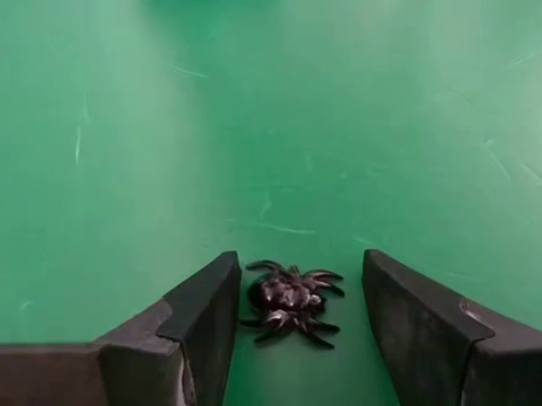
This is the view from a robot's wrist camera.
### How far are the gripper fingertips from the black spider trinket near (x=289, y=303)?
The fingertips are 0.012 m from the black spider trinket near (x=289, y=303).

